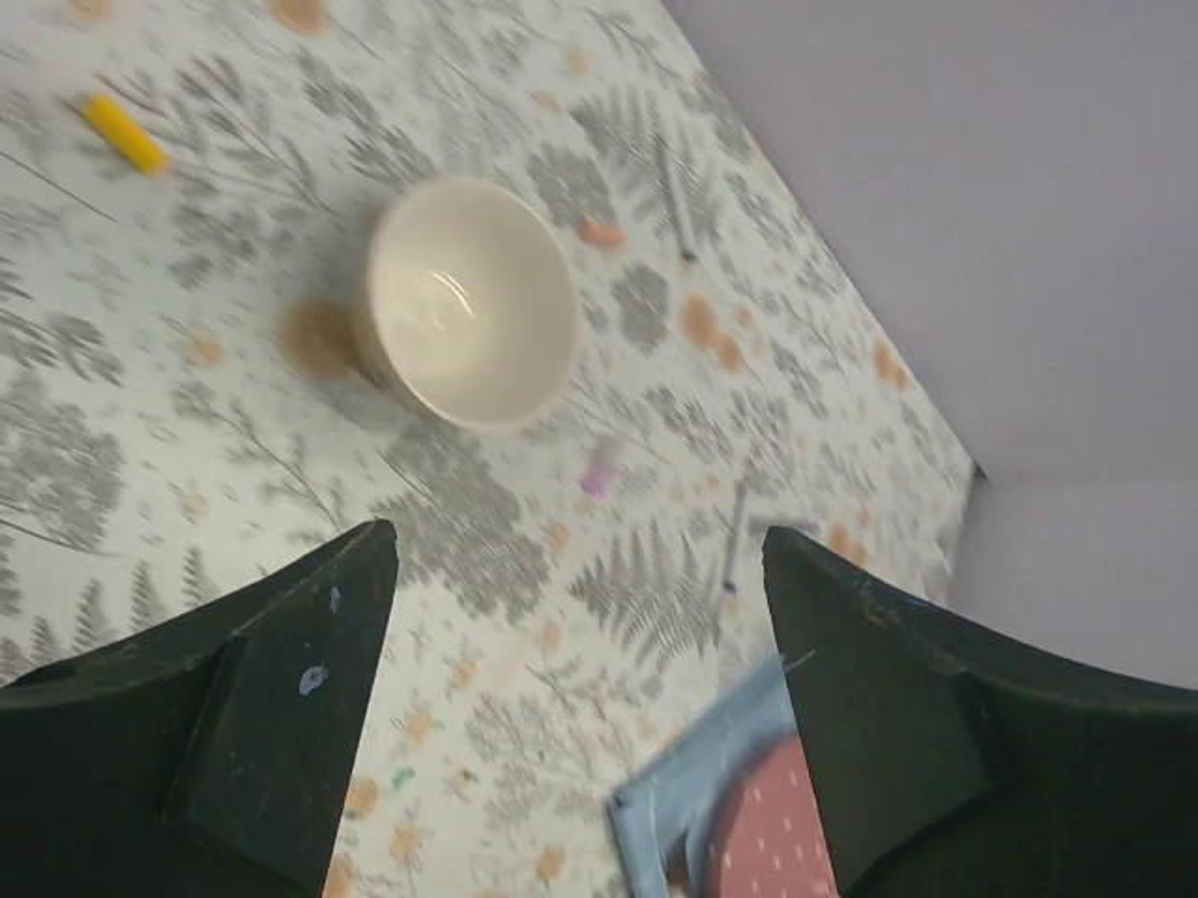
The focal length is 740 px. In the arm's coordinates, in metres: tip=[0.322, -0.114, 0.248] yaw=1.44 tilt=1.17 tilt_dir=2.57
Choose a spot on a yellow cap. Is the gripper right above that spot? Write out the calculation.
Yellow cap: pixel (124, 131)
Going straight down, the gripper lands at: (203, 535)
Gap right in the picture ≈ -0.042 m
Gap up in the picture ≈ 0.161 m
Picture right, in the arm's axes = (cos(yaw), sin(yaw)) = (cos(1.44), sin(1.44)) = (0.130, 0.991)
Picture up, in the arm's axes = (-sin(yaw), cos(yaw)) = (-0.991, 0.130)
Move = gap right * picture right + gap up * picture up = -0.042 * (0.130, 0.991) + 0.161 * (-0.991, 0.130) = (-0.165, -0.021) m
New position = tip + move = (0.322, -0.114) + (-0.165, -0.021) = (0.157, -0.135) m
Distance to move = sqrt((-0.165)^2 + (-0.021)^2) = 0.166 m
Lined up (within 0.02 m)? 0.166 >= 0.02, so no
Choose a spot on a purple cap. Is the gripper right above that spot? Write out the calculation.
Purple cap: pixel (601, 466)
Going straight down, the gripper lands at: (203, 535)
Gap right in the picture ≈ 0.232 m
Gap up in the picture ≈ 0.045 m
Picture right, in the arm's axes = (cos(yaw), sin(yaw)) = (cos(1.44), sin(1.44)) = (0.130, 0.991)
Picture up, in the arm's axes = (-sin(yaw), cos(yaw)) = (-0.991, 0.130)
Move = gap right * picture right + gap up * picture up = 0.232 * (0.130, 0.991) + 0.045 * (-0.991, 0.130) = (-0.014, 0.236) m
New position = tip + move = (0.322, -0.114) + (-0.014, 0.236) = (0.308, 0.122) m
Distance to move = sqrt((-0.014)^2 + 0.236^2) = 0.236 m
Lined up (within 0.02 m)? 0.236 >= 0.02, so no
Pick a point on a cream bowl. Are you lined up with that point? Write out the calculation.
Cream bowl: pixel (470, 302)
Going straight down, the gripper lands at: (203, 535)
Gap right in the picture ≈ 0.113 m
Gap up in the picture ≈ 0.121 m
Picture right, in the arm's axes = (cos(yaw), sin(yaw)) = (cos(1.44), sin(1.44)) = (0.130, 0.991)
Picture up, in the arm's axes = (-sin(yaw), cos(yaw)) = (-0.991, 0.130)
Move = gap right * picture right + gap up * picture up = 0.113 * (0.130, 0.991) + 0.121 * (-0.991, 0.130) = (-0.105, 0.128) m
New position = tip + move = (0.322, -0.114) + (-0.105, 0.128) = (0.217, 0.014) m
Distance to move = sqrt((-0.105)^2 + 0.128^2) = 0.166 m
Lined up (within 0.02 m)? 0.166 >= 0.02, so no
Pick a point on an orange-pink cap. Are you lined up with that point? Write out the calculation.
Orange-pink cap: pixel (601, 232)
Going straight down, the gripper lands at: (203, 535)
Gap right in the picture ≈ 0.226 m
Gap up in the picture ≈ 0.197 m
Picture right, in the arm's axes = (cos(yaw), sin(yaw)) = (cos(1.44), sin(1.44)) = (0.130, 0.991)
Picture up, in the arm's axes = (-sin(yaw), cos(yaw)) = (-0.991, 0.130)
Move = gap right * picture right + gap up * picture up = 0.226 * (0.130, 0.991) + 0.197 * (-0.991, 0.130) = (-0.166, 0.250) m
New position = tip + move = (0.322, -0.114) + (-0.166, 0.250) = (0.156, 0.136) m
Distance to move = sqrt((-0.166)^2 + 0.250^2) = 0.300 m
Lined up (within 0.02 m)? 0.300 >= 0.02, so no
